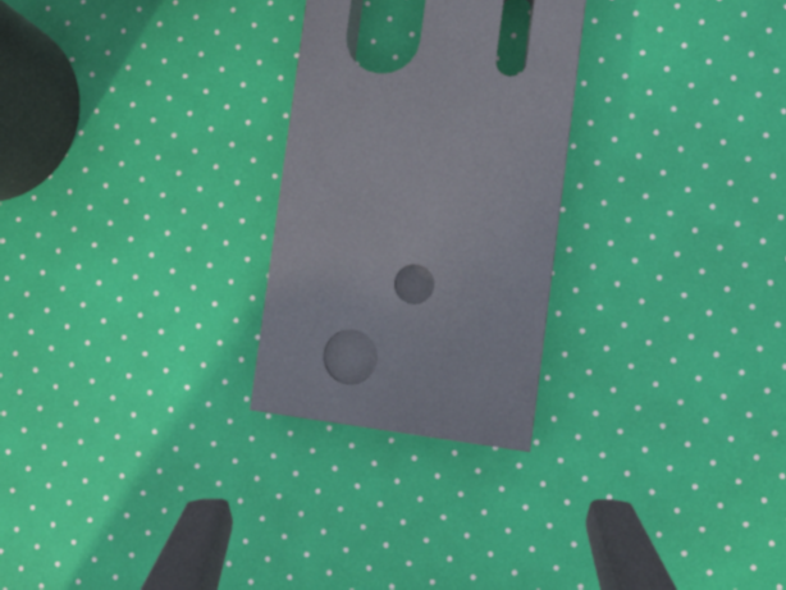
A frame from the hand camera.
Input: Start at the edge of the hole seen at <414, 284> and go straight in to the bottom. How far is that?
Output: around 5 millimetres
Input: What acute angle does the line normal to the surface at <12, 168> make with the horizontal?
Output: around 3°
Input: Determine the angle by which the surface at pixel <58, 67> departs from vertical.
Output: around 3°
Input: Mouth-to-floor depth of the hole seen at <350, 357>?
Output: around 4 millimetres
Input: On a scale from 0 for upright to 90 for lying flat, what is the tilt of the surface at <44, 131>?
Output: around 3°
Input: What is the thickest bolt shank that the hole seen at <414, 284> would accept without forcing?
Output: around 14 millimetres
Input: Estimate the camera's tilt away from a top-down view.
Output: around 7°
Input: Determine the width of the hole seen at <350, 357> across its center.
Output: around 20 millimetres
